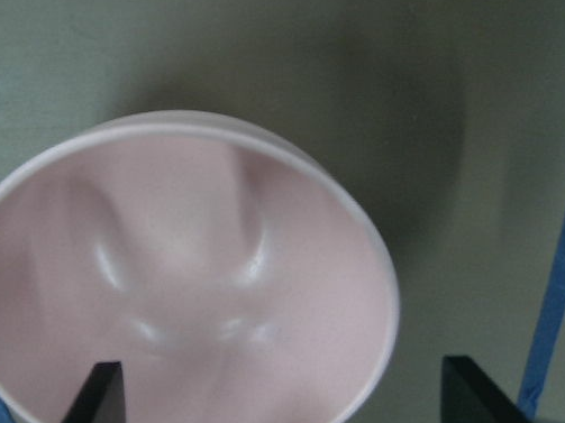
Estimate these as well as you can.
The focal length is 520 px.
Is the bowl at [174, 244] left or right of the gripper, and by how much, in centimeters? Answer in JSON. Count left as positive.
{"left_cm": 3.7}

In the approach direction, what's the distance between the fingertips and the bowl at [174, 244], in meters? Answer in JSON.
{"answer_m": 0.035}

